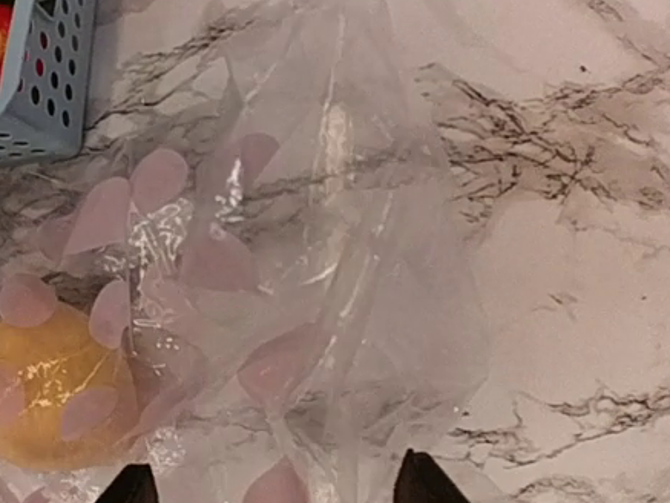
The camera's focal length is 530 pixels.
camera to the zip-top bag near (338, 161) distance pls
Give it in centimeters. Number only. 24.8
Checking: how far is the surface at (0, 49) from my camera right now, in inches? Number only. 8.1
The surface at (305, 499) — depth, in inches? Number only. 9.0
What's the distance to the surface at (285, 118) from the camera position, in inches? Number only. 9.9
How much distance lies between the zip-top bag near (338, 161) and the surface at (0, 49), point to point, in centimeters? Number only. 17.6
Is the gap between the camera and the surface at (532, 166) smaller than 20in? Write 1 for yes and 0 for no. 1
